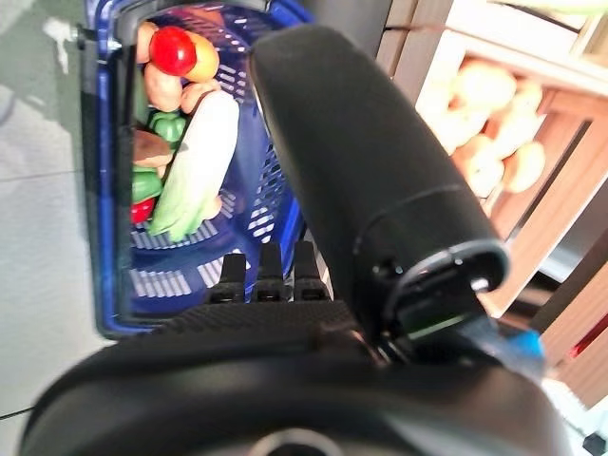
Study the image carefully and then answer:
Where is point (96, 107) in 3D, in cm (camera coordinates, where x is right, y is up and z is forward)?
(-17.2, 9.7, 24.0)

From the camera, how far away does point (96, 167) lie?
26.4 cm

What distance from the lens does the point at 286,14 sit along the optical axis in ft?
0.971

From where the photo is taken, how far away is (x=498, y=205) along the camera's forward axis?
54.6 cm

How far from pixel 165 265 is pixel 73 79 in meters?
0.352

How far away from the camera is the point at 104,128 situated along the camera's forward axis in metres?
0.252

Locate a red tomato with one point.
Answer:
(173, 49)

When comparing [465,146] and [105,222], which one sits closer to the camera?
[105,222]

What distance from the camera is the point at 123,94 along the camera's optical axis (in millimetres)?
246

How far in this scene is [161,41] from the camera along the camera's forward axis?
15.81 inches

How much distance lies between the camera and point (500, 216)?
54.1cm

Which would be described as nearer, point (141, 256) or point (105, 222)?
point (105, 222)

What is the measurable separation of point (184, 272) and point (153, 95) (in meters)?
0.304

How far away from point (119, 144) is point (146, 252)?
31.6 centimetres

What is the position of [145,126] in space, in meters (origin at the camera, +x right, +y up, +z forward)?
(-0.260, 0.160, 0.479)

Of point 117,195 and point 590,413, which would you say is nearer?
point 117,195

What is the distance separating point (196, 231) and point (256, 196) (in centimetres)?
16.5

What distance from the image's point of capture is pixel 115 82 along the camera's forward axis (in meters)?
0.239
